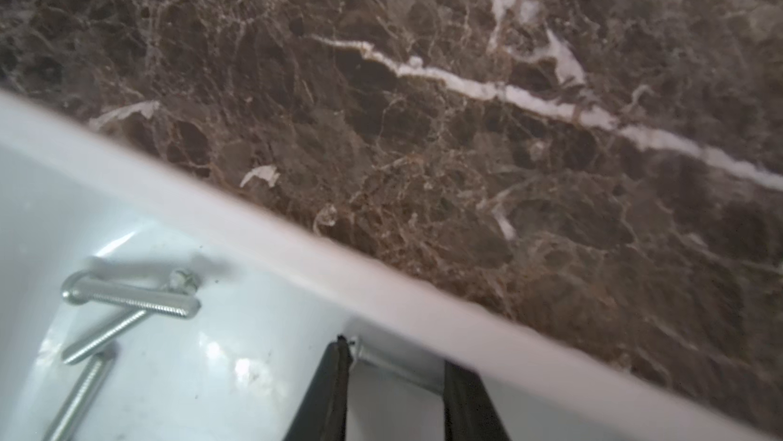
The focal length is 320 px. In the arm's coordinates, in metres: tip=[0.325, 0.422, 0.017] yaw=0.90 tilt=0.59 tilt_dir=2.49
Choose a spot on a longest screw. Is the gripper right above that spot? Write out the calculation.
Longest screw: at (67, 414)
Spot straight below the gripper: (389, 359)
Gap right in the image ≈ -0.096 m
Gap up in the image ≈ -0.015 m
Image right, in the arm's axes = (cos(yaw), sin(yaw)) = (cos(0.90), sin(0.90)) = (0.622, 0.783)
Image up, in the arm's axes = (-sin(yaw), cos(yaw)) = (-0.783, 0.622)
Move = gap right * image right + gap up * image up = -0.096 * (0.622, 0.783) + (-0.015) * (-0.783, 0.622) = (-0.048, -0.084) m
Goal = tip + move = (0.325, 0.422) + (-0.048, -0.084) = (0.277, 0.338) m
Distance to move = sqrt((-0.048)^2 + (-0.084)^2) = 0.097 m
Lined up (within 0.02 m)? 0.097 >= 0.02, so no
